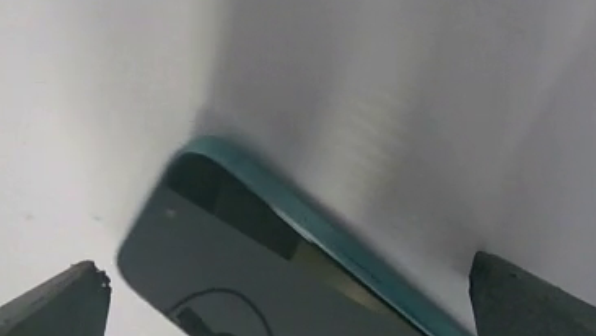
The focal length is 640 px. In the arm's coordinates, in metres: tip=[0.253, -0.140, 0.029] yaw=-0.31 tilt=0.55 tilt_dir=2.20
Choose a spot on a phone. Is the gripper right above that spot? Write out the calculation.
Phone: pixel (230, 252)
Going straight down, the gripper lands at: (316, 237)
Error right in the image ≈ -0.025 m
Error up in the image ≈ -0.012 m
Image right, in the arm's axes = (cos(yaw), sin(yaw)) = (cos(-0.31), sin(-0.31)) = (0.952, -0.305)
Image up, in the arm's axes = (-sin(yaw), cos(yaw)) = (0.305, 0.952)
Move = error right * image right + error up * image up = -0.025 * (0.952, -0.305) + (-0.012) * (0.305, 0.952) = (-0.027, -0.004) m
New position = tip + move = (0.253, -0.140) + (-0.027, -0.004) = (0.226, -0.144) m
Distance to move = sqrt((-0.027)^2 + (-0.004)^2) = 0.027 m
Lined up (within 0.02 m)? 0.027 >= 0.02, so no
